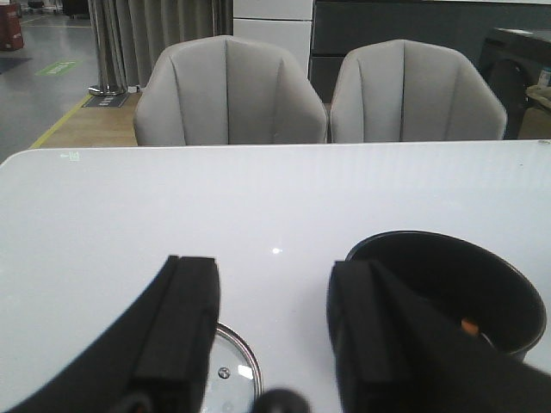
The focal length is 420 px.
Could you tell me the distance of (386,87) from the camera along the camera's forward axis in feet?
3.918

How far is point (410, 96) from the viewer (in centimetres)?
121.2

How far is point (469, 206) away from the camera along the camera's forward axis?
697 millimetres

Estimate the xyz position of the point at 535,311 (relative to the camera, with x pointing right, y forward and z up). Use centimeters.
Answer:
(21.7, 35.5, -10.4)

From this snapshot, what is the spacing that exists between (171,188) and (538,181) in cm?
66.9

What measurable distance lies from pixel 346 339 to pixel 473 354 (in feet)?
0.085

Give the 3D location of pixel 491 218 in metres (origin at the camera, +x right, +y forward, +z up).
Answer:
(0.336, 0.666, -0.048)

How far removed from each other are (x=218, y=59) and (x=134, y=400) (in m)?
1.132

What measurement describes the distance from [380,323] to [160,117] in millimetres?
1021

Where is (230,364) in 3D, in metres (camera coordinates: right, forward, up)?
(-0.044, 0.404, -0.169)

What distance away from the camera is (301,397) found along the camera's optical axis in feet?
1.232

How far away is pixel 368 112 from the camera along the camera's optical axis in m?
1.185

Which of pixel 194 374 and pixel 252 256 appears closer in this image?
pixel 194 374

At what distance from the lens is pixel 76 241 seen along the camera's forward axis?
1.891 ft

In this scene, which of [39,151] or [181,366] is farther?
[39,151]

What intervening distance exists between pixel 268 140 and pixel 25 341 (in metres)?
0.827

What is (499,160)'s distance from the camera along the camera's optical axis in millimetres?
870

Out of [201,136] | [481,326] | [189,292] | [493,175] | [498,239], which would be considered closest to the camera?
[189,292]

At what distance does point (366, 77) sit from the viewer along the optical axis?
1.168 m

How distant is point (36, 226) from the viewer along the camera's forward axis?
0.605m

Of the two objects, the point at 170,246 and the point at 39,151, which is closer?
the point at 170,246

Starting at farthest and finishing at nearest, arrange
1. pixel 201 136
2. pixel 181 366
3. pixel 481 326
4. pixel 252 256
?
pixel 201 136
pixel 252 256
pixel 481 326
pixel 181 366

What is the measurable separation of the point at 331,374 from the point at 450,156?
0.622 meters
